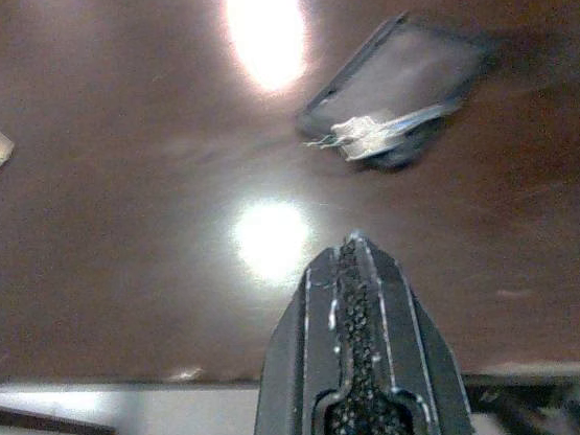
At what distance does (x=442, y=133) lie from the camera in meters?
0.196

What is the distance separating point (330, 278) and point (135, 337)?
11.2cm

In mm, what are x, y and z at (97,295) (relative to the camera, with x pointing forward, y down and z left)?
(185, 33, 83)

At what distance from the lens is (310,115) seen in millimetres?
219

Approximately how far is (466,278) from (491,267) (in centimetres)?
1.1

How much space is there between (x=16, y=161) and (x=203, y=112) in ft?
0.369

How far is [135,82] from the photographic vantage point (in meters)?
0.267

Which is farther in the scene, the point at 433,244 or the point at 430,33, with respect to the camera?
the point at 430,33

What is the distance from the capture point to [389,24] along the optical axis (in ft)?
0.808

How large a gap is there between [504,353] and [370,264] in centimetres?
8.3

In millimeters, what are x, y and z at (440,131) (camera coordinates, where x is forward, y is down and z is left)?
(197, -41, -71)

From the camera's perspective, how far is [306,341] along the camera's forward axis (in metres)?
0.076

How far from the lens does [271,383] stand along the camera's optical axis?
7.2cm

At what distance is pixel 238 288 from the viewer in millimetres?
174

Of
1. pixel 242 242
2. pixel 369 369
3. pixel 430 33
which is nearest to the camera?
pixel 369 369

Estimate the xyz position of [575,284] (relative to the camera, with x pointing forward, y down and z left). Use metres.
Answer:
(0.149, 0.024, -0.101)

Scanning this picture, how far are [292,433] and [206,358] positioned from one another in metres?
0.106

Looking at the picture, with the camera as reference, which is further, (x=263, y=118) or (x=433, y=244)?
(x=263, y=118)

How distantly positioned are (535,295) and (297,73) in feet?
0.541

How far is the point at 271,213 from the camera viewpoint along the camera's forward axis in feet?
0.628

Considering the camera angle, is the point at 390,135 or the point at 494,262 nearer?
the point at 494,262

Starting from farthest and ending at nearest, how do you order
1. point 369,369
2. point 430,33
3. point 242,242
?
point 430,33 → point 242,242 → point 369,369

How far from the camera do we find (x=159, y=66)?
0.272m
